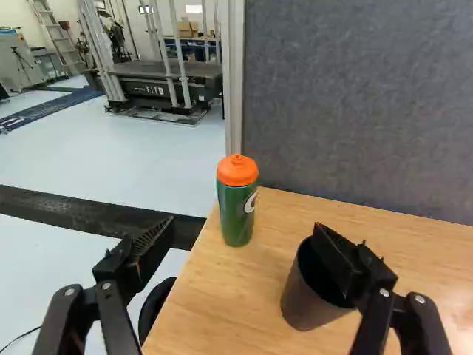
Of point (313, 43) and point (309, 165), point (309, 165) is lower.
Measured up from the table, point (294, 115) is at 21.8 cm.
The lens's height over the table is 38.3 cm.
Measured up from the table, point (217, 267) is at 0.0 cm.
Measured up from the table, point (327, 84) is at 29.0 cm.
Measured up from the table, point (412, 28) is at 39.0 cm.
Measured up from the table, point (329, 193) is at 0.0 cm.
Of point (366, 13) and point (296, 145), point (366, 13) is higher.
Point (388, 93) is 28.4 cm above the table.
